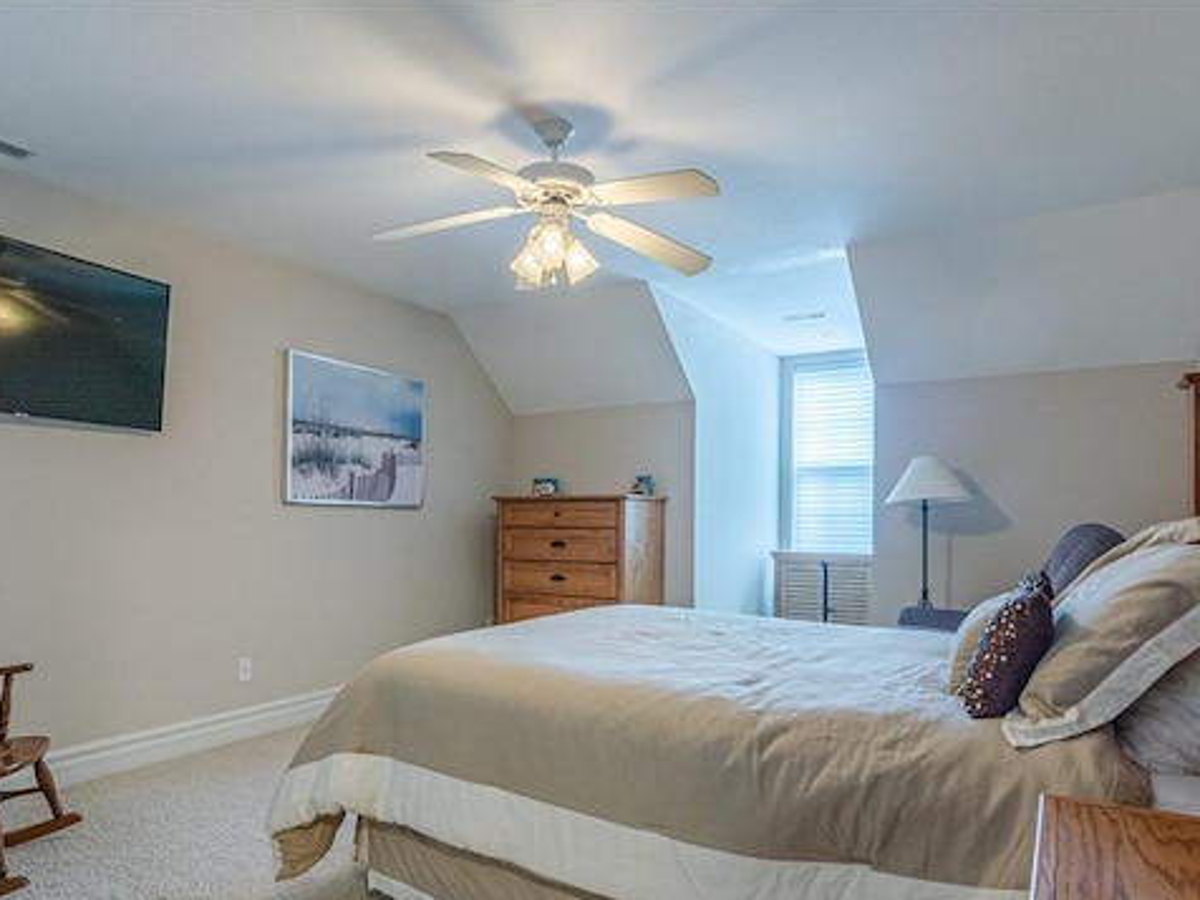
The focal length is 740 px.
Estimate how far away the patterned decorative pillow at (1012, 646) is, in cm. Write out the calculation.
Endpoints: (1048, 579), (972, 718)
Physical size ≈ 29.9 cm
Size in pixels = sqrt((1048 - 972)^2 + (718 - 579)^2) = 158 px
Depth = focal length * physical size / size in pixels = 740 * 29.9 / 158 = 140.0 cm
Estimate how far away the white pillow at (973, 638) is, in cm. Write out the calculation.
Endpoints: (1014, 586), (951, 693)
Physical size ≈ 27.7 cm
Size in pixels = sqrt((1014 - 951)^2 + (693 - 586)^2) = 124 px
Depth = focal length * physical size / size in pixels = 740 * 27.7 / 124 = 165.3 cm
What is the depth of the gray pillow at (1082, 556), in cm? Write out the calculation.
Endpoints: (1052, 590), (1121, 533)
Physical size ≈ 34.1 cm
Size in pixels = sqrt((1121 - 1052)^2 + (590 - 533)^2) = 89 px
Depth = focal length * physical size / size in pixels = 740 * 34.1 / 89 = 283.5 cm
